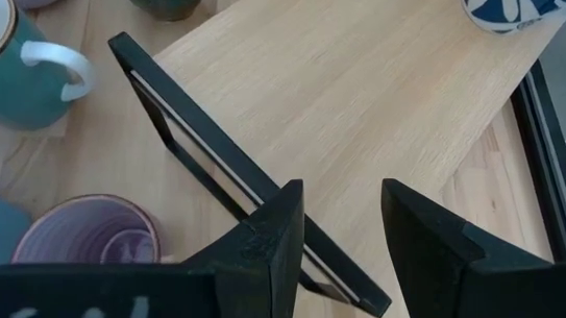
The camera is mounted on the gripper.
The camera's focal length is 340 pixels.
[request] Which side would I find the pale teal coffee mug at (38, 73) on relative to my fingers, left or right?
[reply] Left, judging by the image.
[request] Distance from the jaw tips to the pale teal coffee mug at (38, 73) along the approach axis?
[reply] 17.1 cm more.
